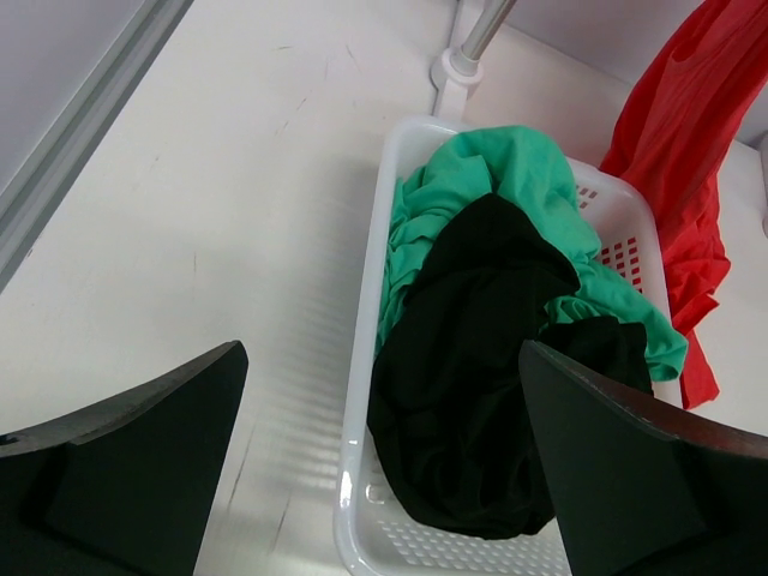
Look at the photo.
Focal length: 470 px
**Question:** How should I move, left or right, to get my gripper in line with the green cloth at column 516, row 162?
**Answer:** right

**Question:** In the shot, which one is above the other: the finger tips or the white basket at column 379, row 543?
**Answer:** the finger tips

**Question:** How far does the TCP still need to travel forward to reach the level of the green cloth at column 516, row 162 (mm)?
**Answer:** 233 millimetres

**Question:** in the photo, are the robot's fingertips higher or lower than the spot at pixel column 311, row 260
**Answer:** lower

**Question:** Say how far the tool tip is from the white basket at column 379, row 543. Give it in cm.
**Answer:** 20.4 centimetres

